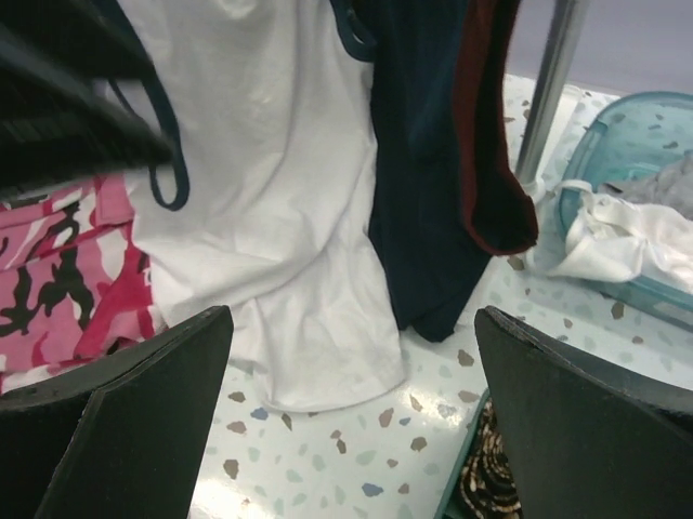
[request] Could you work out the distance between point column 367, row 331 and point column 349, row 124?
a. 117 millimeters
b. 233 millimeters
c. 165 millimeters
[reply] b.
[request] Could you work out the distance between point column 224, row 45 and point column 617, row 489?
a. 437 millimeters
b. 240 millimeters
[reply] a.
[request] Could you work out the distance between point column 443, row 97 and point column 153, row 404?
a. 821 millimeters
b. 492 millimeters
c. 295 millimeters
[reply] c.
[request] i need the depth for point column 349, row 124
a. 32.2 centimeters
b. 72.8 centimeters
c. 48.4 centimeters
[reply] c.
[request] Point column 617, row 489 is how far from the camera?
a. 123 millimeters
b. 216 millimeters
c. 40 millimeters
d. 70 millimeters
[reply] d.
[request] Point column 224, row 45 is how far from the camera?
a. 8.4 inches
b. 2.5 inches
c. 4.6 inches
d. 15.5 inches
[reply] d.
